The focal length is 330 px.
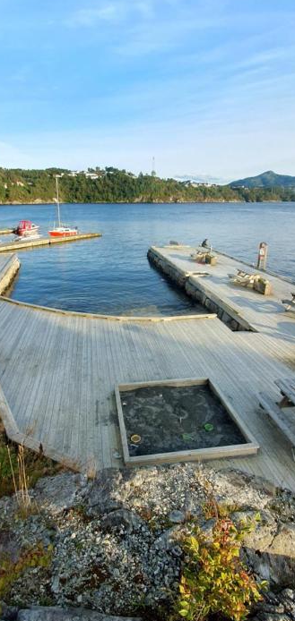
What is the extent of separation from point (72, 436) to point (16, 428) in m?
0.99

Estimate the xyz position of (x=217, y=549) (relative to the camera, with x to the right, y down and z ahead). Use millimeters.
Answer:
(568, 1953, 2677)

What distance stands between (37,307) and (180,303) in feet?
27.1

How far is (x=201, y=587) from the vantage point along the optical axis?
2.44 meters

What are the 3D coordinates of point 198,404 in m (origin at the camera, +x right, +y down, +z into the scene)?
(1.06, 1.96, 6.96)

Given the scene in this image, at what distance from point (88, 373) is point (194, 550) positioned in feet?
18.7

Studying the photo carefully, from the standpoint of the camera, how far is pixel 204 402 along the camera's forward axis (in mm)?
7027

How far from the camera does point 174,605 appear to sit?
2.53m

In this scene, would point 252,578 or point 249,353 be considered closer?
point 252,578

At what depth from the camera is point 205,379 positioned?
7597 mm

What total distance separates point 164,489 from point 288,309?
10512 millimetres

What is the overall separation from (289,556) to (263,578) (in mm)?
435

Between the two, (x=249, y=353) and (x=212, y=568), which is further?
(x=249, y=353)

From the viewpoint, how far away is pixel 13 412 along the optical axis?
6.51 m

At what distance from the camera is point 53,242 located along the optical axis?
36992 millimetres

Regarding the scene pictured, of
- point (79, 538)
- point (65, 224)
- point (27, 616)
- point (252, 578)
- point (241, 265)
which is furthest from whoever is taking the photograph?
point (65, 224)

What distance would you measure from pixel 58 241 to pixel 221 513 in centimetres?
3727

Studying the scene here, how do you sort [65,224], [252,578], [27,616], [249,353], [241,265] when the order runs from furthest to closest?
[65,224], [241,265], [249,353], [252,578], [27,616]

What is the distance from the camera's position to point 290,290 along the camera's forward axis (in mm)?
15726

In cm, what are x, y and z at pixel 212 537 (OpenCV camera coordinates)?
(61, 217, 314)

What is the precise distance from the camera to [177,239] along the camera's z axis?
43.1 m

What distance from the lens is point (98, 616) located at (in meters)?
2.53

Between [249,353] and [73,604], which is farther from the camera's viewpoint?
[249,353]
